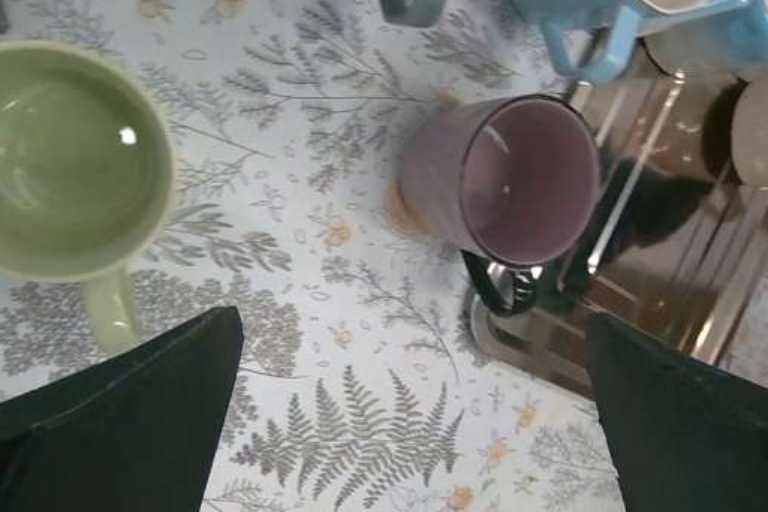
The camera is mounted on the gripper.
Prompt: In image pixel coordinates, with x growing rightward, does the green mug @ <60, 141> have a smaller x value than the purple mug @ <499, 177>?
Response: yes

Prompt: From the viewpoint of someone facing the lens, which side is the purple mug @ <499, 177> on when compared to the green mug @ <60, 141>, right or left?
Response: left

